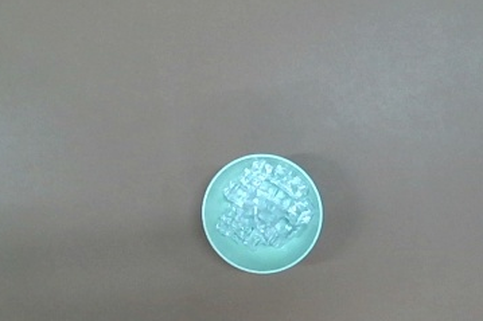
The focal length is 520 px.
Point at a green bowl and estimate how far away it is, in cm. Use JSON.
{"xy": [248, 258], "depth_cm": 60.2}
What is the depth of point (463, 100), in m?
0.600
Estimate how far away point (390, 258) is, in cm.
63.3
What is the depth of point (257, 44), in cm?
59.9
